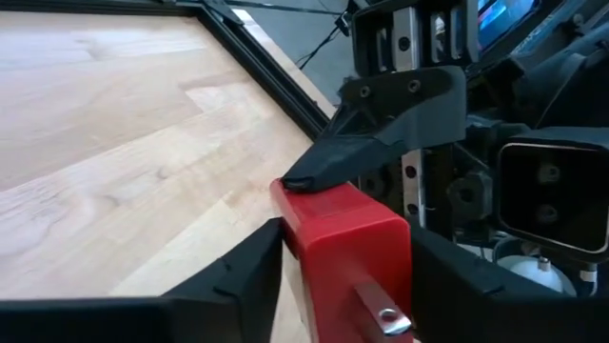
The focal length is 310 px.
From the lens, the point at [517, 253] is about 43.5cm away.
The distance from the camera to the point at [343, 309] is 8.1cm.
Of the point at [276, 93] and the point at [251, 272], the camera is closer to the point at [251, 272].
The point at [229, 128] lies at a distance from the point at [422, 65] of about 29.7cm.
The range from the camera to the point at [336, 164] is 10.6cm.
The point at [276, 93] and the point at [343, 309] sit about 45.8cm from each other.
Comparing the point at [422, 65] with the point at [229, 128], the object at greater depth is the point at [229, 128].
